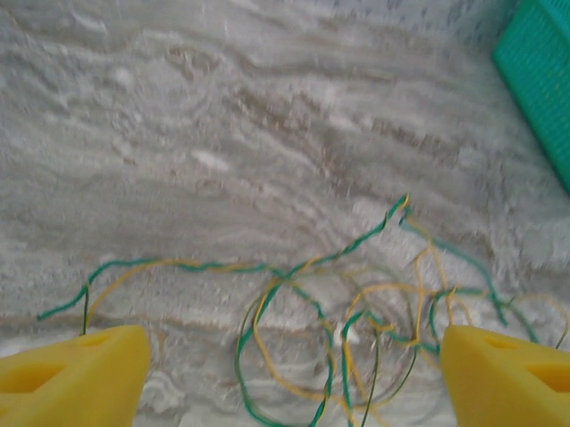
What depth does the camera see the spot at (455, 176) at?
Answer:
About 40.0 cm.
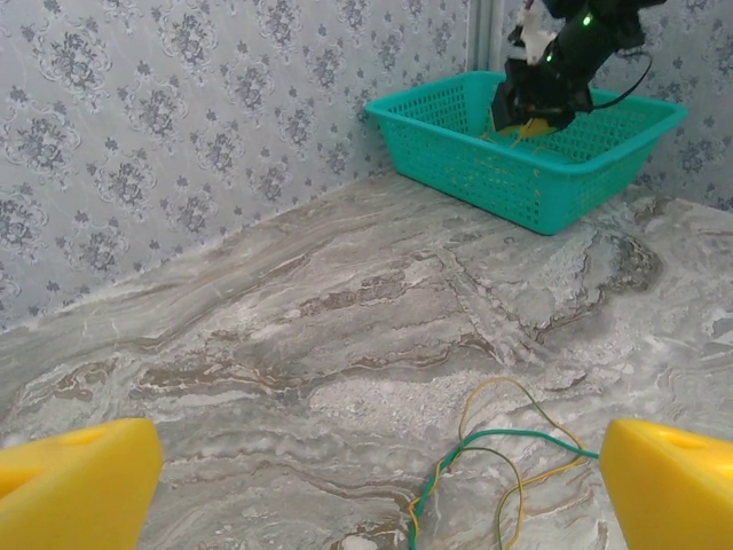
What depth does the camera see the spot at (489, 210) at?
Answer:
About 57.7 cm.
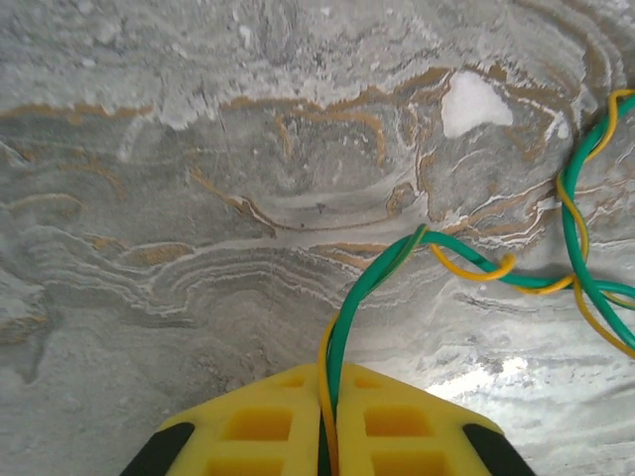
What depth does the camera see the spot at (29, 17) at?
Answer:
About 9.1 cm.
